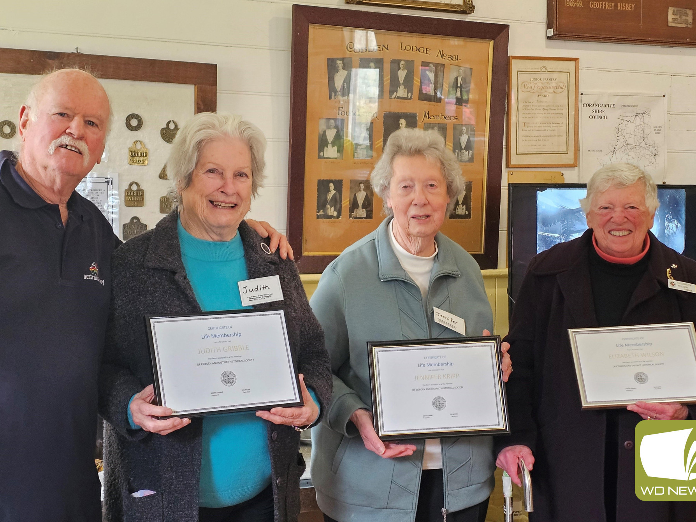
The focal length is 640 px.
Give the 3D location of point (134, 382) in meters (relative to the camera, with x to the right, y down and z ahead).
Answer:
(-0.53, 0.30, 1.58)

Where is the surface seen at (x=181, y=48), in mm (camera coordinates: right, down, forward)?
(-713, -910, 2733)

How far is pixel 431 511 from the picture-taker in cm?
185

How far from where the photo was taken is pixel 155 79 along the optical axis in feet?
8.76

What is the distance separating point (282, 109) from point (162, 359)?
1.67m

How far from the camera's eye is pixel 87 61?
258 cm

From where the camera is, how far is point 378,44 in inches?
116

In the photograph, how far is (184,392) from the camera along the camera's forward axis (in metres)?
1.50

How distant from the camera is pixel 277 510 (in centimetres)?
163

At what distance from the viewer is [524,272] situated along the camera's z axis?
3.01 meters

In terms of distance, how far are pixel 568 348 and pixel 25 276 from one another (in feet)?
4.99

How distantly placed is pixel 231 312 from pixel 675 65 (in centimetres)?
298

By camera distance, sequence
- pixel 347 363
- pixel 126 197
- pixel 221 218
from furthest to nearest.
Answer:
pixel 126 197 > pixel 347 363 > pixel 221 218

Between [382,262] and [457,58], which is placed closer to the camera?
[382,262]

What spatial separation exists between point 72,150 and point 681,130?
3144 mm

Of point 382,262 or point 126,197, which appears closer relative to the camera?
point 382,262

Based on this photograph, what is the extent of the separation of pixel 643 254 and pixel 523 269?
38.8 inches

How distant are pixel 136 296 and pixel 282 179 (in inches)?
55.9

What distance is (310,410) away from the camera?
5.29 ft

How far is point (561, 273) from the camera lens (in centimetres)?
203

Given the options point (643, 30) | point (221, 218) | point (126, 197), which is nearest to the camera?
point (221, 218)

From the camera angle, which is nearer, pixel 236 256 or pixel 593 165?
pixel 236 256

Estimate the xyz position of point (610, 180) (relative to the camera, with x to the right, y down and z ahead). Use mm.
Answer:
(834, -256, 2035)
